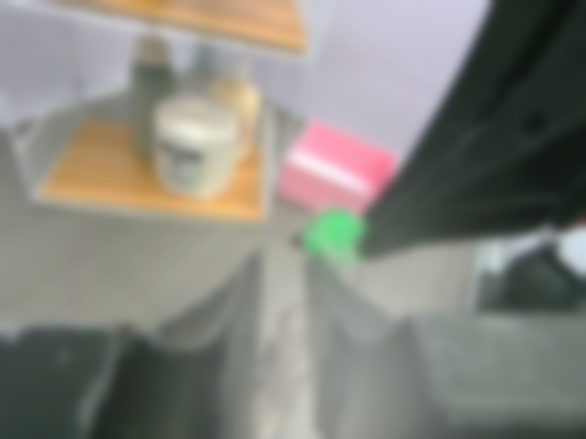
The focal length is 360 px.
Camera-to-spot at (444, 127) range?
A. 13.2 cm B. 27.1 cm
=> A.
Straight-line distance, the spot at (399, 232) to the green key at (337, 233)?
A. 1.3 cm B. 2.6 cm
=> B.
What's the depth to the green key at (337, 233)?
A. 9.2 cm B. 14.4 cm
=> B.
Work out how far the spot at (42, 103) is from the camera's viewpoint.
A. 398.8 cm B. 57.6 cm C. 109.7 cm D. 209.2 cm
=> B.
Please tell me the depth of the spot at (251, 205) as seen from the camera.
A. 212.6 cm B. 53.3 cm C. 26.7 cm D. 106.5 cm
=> B.
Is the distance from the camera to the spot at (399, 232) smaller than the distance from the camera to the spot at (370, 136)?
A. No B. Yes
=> B.
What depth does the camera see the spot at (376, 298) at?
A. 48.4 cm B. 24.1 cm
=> A.
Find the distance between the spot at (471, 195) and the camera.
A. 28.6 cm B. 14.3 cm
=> B.
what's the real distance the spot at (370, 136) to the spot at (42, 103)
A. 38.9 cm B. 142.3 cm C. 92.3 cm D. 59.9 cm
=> D.
